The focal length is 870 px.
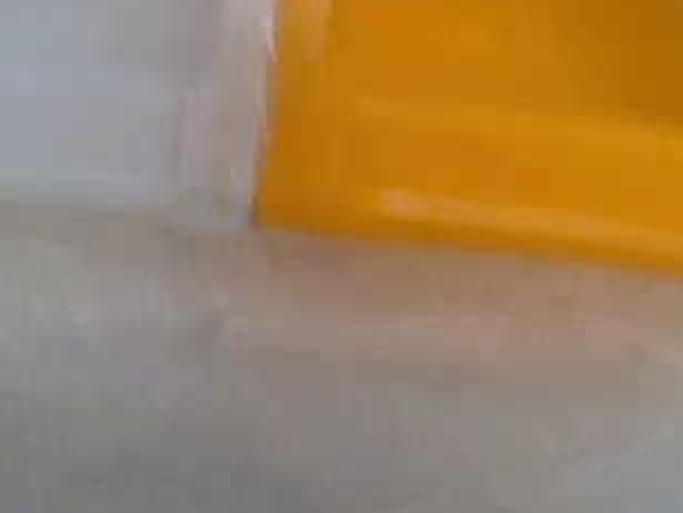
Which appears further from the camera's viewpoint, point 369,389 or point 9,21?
point 9,21

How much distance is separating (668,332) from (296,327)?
3.24 inches

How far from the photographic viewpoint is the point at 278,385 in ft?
0.60

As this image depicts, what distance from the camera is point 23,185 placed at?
0.558 ft

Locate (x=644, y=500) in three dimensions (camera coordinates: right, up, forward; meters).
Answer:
(0.059, -0.048, 0.178)

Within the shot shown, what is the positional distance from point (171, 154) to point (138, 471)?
62 millimetres

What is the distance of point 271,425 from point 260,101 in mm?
65

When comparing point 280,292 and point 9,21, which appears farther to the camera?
point 9,21

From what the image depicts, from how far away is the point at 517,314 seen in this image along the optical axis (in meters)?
0.20

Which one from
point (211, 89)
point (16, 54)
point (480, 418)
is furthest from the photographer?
point (16, 54)

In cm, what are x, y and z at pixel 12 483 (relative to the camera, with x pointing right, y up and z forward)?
(-6.4, -4.4, 16.1)

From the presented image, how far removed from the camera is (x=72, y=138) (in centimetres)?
16.6

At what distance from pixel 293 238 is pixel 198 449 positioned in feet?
0.19

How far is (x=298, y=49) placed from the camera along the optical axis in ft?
0.53

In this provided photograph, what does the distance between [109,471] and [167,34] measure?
0.13m

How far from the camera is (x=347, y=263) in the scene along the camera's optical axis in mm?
202

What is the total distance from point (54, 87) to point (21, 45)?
0.261ft

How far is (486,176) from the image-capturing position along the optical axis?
0.17 metres

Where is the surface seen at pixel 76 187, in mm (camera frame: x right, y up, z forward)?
(-53, 14, 170)

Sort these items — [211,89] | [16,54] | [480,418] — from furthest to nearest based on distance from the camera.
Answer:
[16,54] → [480,418] → [211,89]

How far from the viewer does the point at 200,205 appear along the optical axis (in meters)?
0.17

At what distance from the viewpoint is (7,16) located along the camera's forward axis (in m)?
0.24
